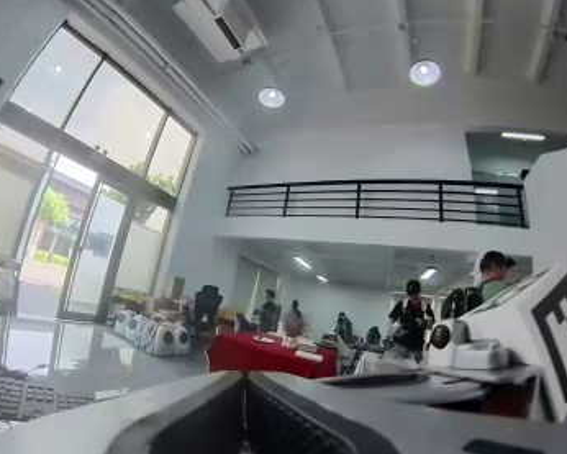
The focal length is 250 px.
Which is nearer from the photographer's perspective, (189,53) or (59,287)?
(59,287)

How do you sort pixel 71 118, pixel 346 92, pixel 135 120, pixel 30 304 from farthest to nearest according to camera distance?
pixel 346 92 > pixel 135 120 > pixel 71 118 > pixel 30 304

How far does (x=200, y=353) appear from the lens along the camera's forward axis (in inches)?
128.23

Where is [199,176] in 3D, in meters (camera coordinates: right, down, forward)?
(-1.697, -1.065, 4.810)

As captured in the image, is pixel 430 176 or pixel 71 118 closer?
pixel 71 118

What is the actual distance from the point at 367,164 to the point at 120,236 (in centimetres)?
466.8

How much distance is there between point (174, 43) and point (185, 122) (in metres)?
1.592

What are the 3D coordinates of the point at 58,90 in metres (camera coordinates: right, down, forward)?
(-3.242, -2.159, 2.542)

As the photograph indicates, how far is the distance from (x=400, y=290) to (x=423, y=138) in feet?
11.035

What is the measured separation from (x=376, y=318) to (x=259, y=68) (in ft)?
20.011

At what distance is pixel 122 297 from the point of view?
331.1cm

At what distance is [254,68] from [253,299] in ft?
17.269

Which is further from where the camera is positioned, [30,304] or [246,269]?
[246,269]

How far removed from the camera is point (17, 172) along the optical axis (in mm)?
2150

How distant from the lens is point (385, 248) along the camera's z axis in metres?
4.176

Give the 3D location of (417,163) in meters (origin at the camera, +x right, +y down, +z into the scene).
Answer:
(2.495, -1.198, 4.417)

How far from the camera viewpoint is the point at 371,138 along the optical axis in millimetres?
4897

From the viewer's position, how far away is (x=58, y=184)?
2711mm

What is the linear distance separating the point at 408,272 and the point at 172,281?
4868mm

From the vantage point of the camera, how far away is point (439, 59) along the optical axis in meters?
3.847

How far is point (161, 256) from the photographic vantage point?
4191 mm

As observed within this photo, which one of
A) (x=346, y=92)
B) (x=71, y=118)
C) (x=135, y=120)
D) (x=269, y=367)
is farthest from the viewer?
(x=346, y=92)

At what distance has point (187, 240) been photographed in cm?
446.3
